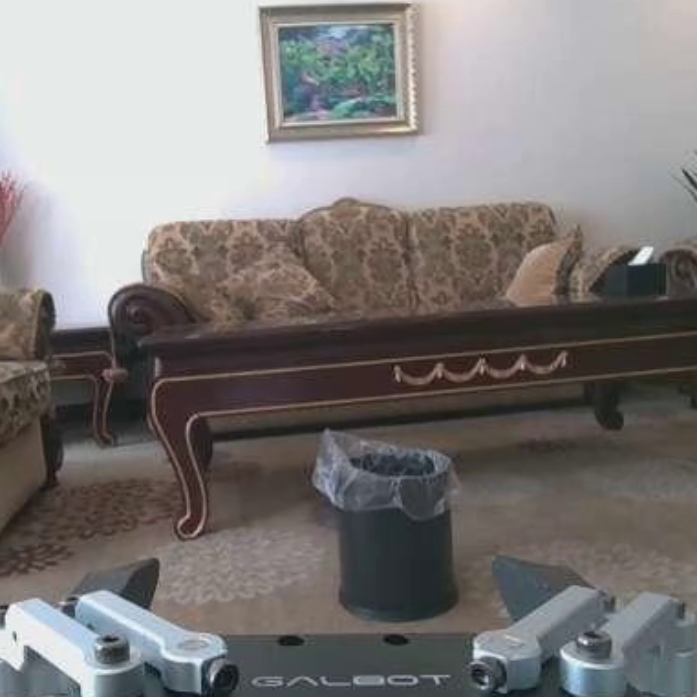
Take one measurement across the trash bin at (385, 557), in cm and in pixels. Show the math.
Real size ≈ 34.1 cm
Endpoints: (385, 443), (385, 619)
Size in the image = 619 - 443 = 176 px
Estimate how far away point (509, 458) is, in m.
2.378
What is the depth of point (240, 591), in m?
1.480
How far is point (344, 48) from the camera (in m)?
3.674
